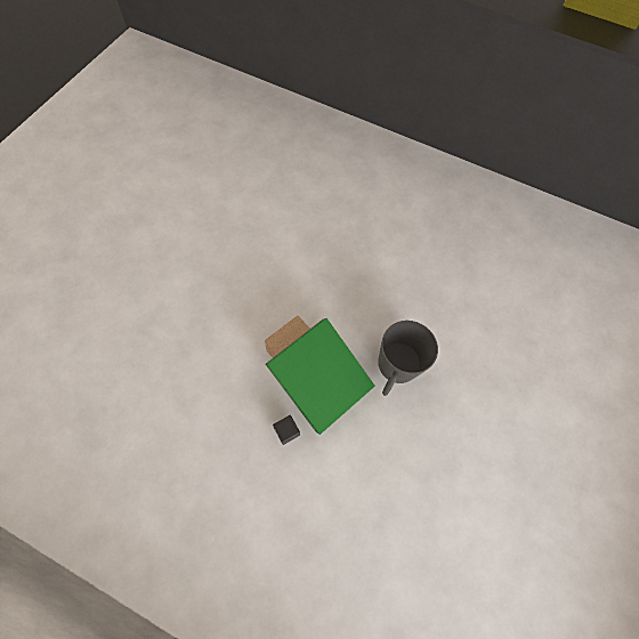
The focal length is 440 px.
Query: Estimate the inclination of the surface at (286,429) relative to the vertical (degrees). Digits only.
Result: 89
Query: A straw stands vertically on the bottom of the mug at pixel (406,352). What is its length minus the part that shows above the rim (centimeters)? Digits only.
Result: 9
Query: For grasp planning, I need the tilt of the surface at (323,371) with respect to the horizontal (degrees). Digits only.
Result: 25
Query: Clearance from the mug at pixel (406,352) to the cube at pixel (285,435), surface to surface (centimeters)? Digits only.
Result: 16
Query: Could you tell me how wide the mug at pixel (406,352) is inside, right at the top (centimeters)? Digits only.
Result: 9
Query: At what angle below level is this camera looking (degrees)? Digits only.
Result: 66
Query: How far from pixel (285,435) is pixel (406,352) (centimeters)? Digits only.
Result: 28
